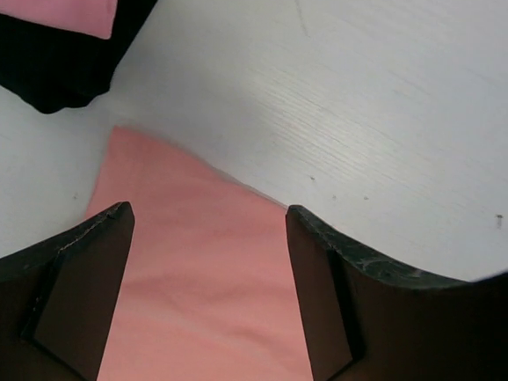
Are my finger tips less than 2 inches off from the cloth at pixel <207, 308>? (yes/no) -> no
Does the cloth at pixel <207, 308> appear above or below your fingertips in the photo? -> below
